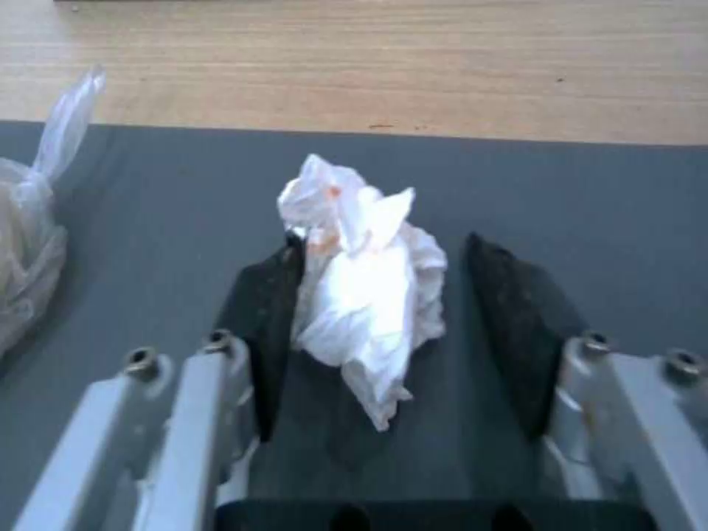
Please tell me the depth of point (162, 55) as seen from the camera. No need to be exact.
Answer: about 24 centimeters
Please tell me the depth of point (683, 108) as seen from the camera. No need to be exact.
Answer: about 19 centimeters
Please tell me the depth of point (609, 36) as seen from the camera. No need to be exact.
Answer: about 24 centimeters
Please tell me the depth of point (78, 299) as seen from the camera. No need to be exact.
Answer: about 13 centimeters
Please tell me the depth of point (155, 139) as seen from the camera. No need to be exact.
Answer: about 18 centimeters
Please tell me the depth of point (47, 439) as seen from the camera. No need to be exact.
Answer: about 10 centimeters
